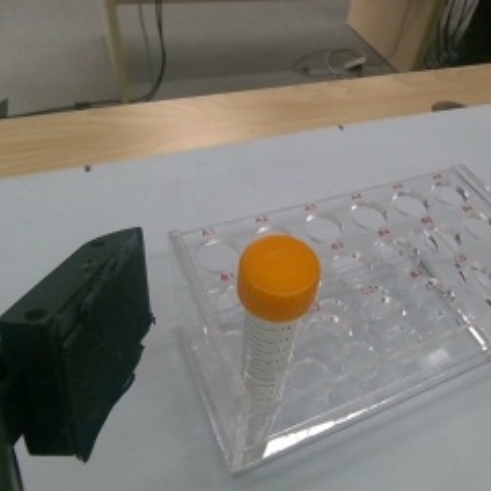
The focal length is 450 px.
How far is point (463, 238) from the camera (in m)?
0.199
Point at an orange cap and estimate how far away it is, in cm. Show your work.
Location: (279, 264)
Edge pixels: (278, 236), (278, 322)
Span in pixels = 322 − 236 = 86 px
Actual span ≈ 2.2 cm
Distance = focal length × actual span ÷ span in pixels = 450 × 2.2 ÷ 86 = 11.5 cm
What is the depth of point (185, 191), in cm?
30.2
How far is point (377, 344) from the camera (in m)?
0.162
